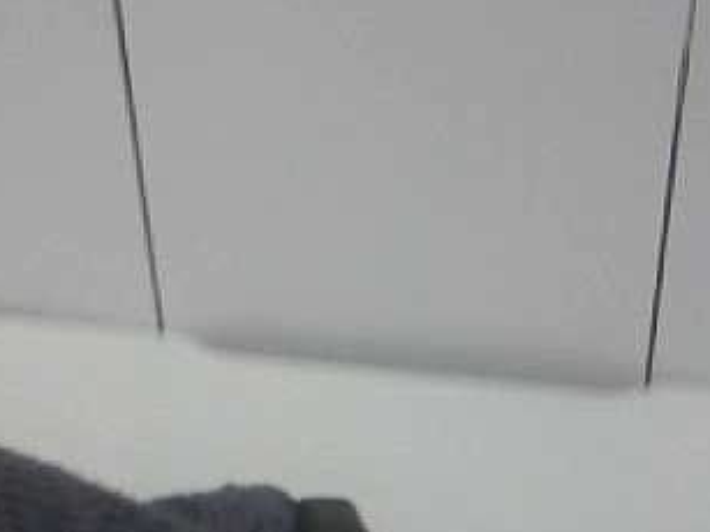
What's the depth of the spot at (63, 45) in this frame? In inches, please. I'd say 25.4 in.
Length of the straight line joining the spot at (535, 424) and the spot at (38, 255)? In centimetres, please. I get 32.5 cm.
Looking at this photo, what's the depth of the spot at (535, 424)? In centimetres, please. 63.8 cm or so.
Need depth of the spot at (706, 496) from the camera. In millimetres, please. Approximately 585 mm.
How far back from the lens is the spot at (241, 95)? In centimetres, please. Approximately 64.0 cm.
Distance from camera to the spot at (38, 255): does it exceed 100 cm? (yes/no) no
